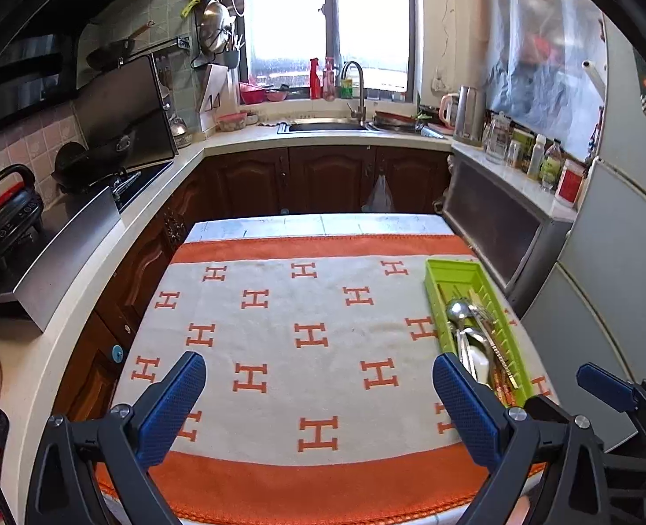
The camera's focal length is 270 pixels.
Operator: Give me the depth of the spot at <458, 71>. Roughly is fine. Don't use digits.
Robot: One hundred twenty centimetres.
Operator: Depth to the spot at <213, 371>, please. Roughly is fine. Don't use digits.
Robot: Thirty-four centimetres.
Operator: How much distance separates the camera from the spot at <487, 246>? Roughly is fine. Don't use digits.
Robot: Eighty-eight centimetres.
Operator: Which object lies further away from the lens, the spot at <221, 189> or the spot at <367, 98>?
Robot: The spot at <367, 98>.
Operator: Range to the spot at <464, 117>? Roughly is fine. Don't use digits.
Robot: One hundred one centimetres.
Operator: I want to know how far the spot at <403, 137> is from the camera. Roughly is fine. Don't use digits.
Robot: One hundred five centimetres.
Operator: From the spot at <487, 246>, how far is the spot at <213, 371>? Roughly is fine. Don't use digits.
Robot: Ninety-seven centimetres.
